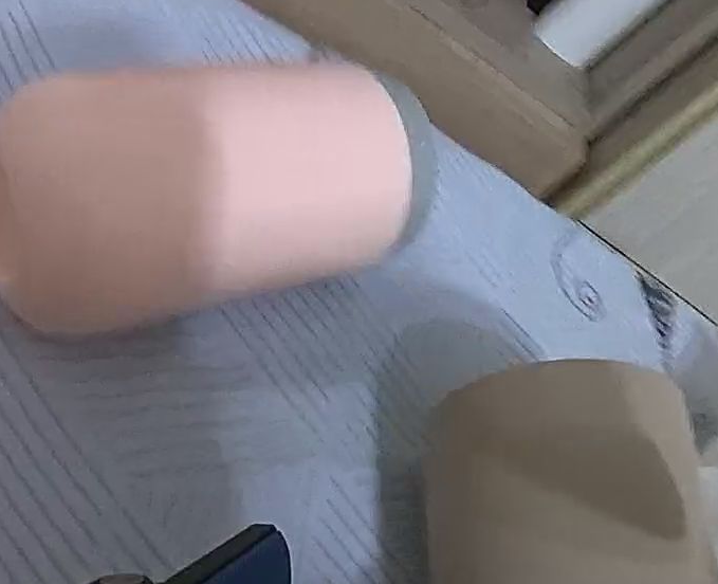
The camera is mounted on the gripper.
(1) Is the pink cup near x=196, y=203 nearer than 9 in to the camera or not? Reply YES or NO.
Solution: YES
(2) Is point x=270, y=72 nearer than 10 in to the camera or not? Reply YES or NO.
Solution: YES
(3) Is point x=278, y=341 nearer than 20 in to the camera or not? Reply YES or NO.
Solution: YES
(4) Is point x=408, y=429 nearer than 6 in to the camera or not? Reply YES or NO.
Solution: NO
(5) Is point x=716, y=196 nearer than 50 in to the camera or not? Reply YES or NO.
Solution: YES
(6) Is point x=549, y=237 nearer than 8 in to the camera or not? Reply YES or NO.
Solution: NO
